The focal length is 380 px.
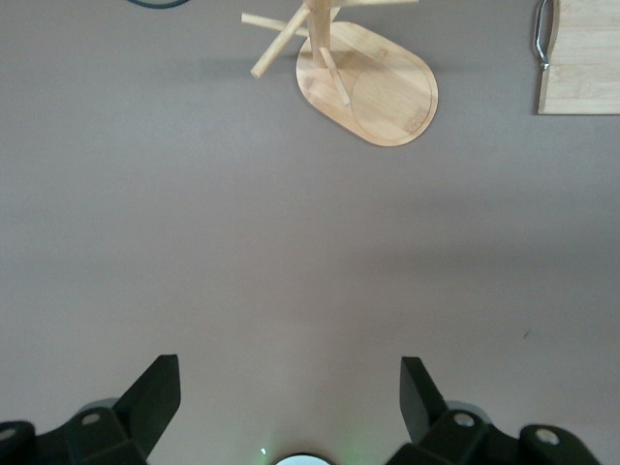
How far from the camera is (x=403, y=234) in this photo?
60.8 centimetres

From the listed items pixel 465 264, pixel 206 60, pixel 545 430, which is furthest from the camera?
pixel 465 264

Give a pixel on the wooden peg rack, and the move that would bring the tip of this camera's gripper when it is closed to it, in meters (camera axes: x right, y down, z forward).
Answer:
(363,83), offset (0.085, -0.288, 0.388)

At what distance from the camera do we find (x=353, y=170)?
0.589m

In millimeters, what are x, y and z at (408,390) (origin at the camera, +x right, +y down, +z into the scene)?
(35, 57, 139)

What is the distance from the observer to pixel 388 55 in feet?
1.780

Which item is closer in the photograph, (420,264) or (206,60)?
(206,60)

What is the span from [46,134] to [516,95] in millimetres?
733

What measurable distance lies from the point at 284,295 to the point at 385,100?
35.0cm

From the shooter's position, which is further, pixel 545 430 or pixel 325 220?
pixel 325 220

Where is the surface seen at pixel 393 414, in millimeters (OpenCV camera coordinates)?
(146, 322, 678)

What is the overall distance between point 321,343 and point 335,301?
0.081 m

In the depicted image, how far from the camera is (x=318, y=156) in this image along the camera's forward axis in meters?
0.587

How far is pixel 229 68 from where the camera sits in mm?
565

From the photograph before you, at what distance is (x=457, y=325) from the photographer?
0.637 meters

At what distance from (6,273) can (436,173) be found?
2.451 feet

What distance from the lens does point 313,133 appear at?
1.903ft

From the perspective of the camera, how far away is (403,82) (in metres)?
0.550
